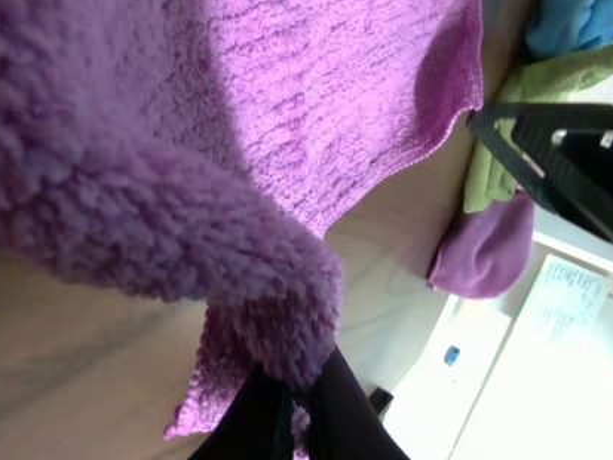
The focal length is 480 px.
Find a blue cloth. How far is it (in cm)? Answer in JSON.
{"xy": [582, 17], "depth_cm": 45.8}
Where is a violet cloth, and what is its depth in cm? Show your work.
Location: (483, 257)
Edges: (469, 297), (500, 202)
Apparent size = √((500 - 469)² + (297 - 202)²) = 100 px
Real size ≈ 11.3 cm
Depth = focal length · real size / apparent size = 480 · 11.3 / 100 = 54.2 cm
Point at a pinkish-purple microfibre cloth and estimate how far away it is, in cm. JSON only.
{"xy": [183, 79], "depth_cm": 10.4}
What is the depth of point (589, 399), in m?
3.073
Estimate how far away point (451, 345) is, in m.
3.435
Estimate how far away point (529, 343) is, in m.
3.281
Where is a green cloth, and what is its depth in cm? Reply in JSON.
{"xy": [546, 80], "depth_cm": 45.4}
